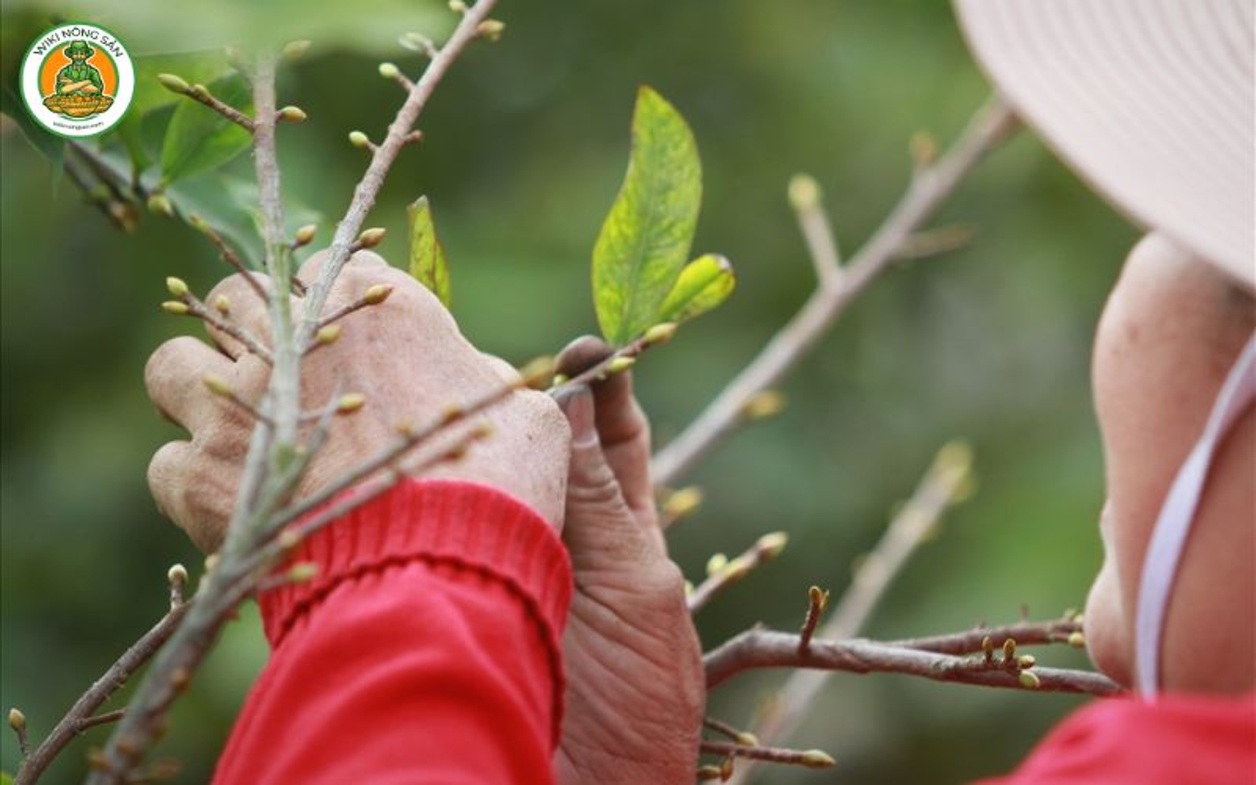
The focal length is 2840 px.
the green leaf at pixel 647,222 len:
0.073 meters.
farther item, the red knit cuff at pixel 435,539 vs the mai tree branch at pixel 837,291:
The mai tree branch.
the brown branch at pixel 884,661 distance from the green leaf at pixel 647,222:
0.149 meters.
